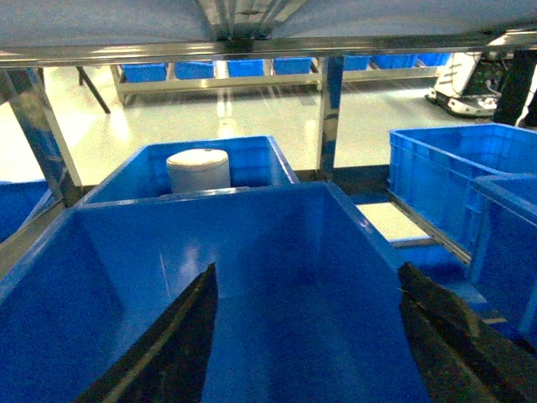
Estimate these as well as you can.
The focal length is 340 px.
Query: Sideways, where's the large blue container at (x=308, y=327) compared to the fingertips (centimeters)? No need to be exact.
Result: right by 4
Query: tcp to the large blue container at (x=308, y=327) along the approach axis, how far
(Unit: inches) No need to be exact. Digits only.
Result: 9
